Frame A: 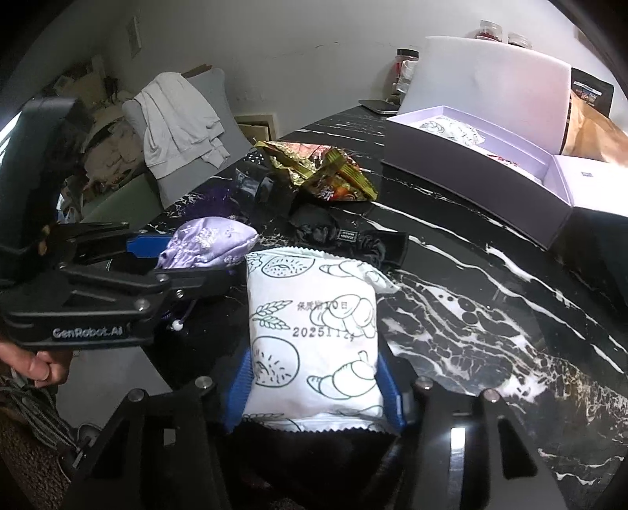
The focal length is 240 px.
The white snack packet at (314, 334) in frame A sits 0.09 m from the camera.
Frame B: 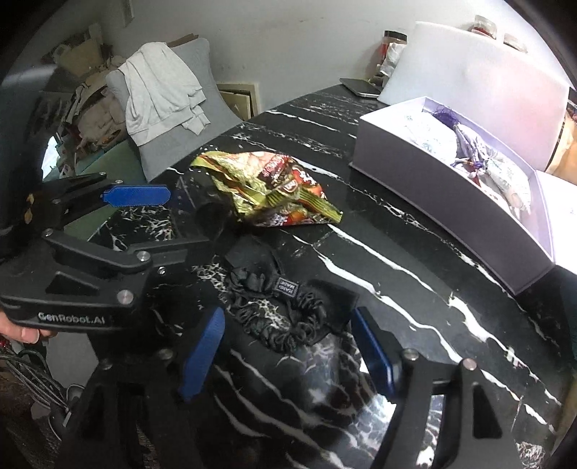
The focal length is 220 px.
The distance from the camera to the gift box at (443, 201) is 0.15 m.
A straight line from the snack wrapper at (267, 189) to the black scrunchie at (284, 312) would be 0.08 m long.
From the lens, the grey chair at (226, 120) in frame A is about 0.81 m away.
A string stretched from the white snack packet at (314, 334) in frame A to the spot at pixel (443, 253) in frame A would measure 0.14 m.
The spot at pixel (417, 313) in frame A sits 0.14 m from the camera.
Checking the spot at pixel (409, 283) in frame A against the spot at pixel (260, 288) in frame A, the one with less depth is the spot at pixel (260, 288) in frame A.
